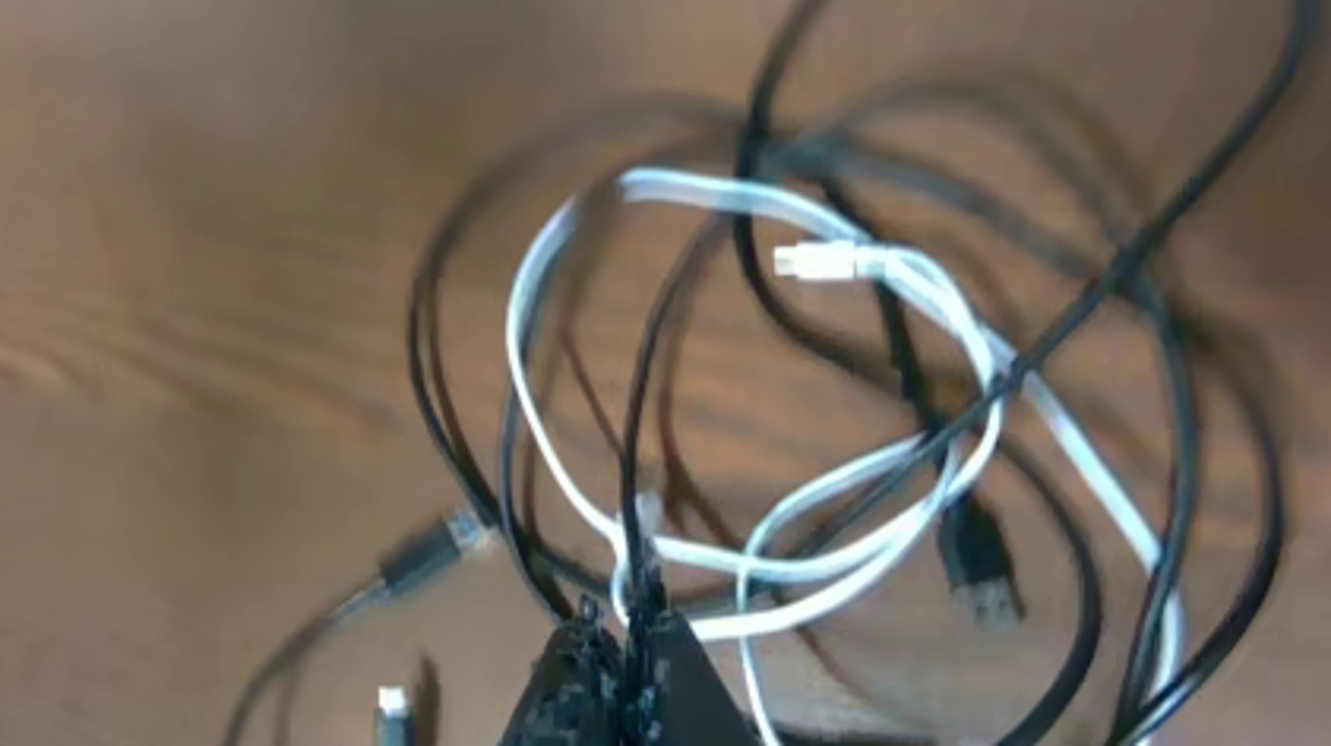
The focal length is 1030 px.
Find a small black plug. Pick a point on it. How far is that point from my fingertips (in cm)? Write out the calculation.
Where the fingertips would meet: pixel (582, 712), depth ≈ 9.5 cm
Small black plug: pixel (969, 529), depth ≈ 27.4 cm
Forward = object depth - fingertip depth = 27.4 - 9.5 = 17.9 cm
Right of the fingertips ≈ 10.3 cm
Down from the fingertips ≈ 1.7 cm
Total distance = √(forward² + right² + down²) = √(17.9² + 10.3² + 1.7²) = 20.7 cm
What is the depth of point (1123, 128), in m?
0.283
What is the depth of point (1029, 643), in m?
0.264
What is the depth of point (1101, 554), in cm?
26.2
